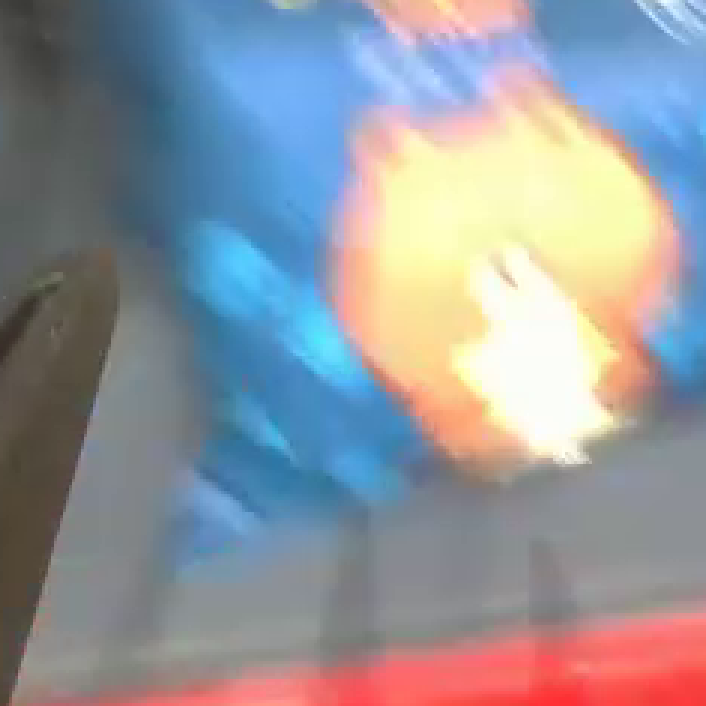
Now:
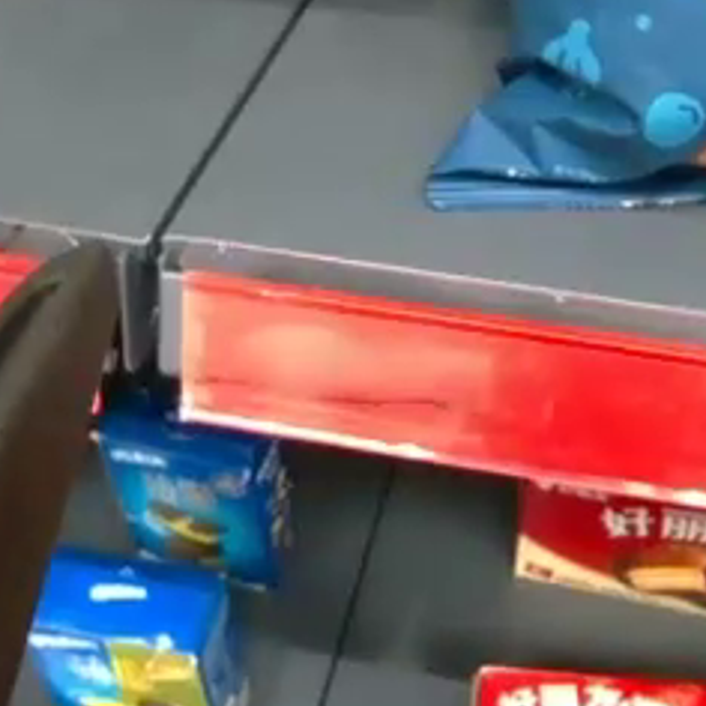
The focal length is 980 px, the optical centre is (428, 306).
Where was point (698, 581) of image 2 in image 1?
hidden
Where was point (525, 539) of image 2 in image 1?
hidden
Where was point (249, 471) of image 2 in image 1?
hidden
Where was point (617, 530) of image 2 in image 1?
hidden
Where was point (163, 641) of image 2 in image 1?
out of view
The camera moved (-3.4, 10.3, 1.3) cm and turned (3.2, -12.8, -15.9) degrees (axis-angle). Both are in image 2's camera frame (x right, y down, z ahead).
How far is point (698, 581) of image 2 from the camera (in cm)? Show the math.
Same point in image 1: hidden, so can't triangulate
Depth ≈ 61.2 cm
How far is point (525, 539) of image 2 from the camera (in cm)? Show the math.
Same point in image 1: hidden, so can't triangulate
Depth ≈ 62.5 cm
